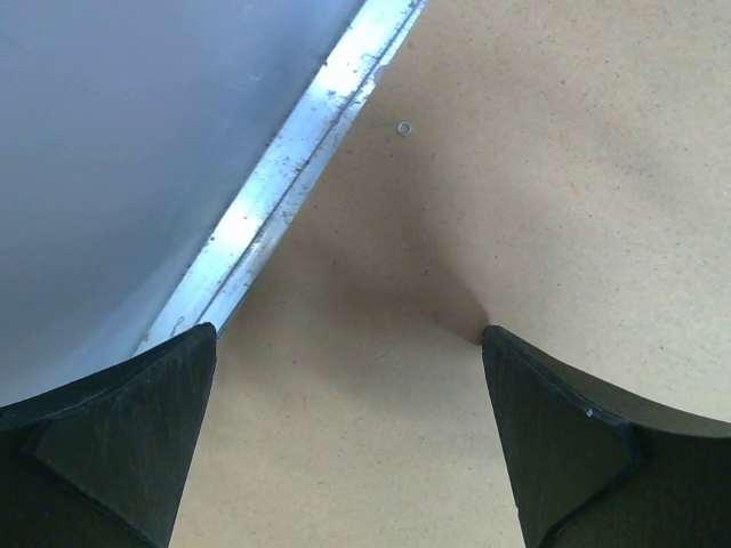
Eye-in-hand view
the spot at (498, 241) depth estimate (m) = 0.143
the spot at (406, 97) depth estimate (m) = 0.131
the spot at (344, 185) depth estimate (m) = 0.140
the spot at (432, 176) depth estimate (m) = 0.138
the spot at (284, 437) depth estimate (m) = 0.171
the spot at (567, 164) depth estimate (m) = 0.134
